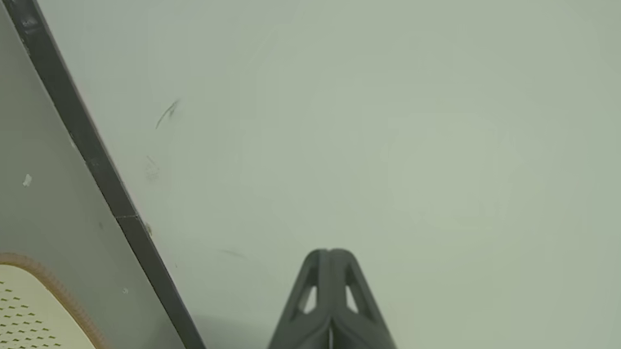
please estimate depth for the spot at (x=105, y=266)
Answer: 660 millimetres.
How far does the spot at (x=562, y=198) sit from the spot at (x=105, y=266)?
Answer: 708 millimetres.
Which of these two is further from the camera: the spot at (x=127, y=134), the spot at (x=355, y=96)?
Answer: The spot at (x=127, y=134).
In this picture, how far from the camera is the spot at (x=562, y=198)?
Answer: 524 millimetres.
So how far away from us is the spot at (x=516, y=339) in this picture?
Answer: 674 millimetres.
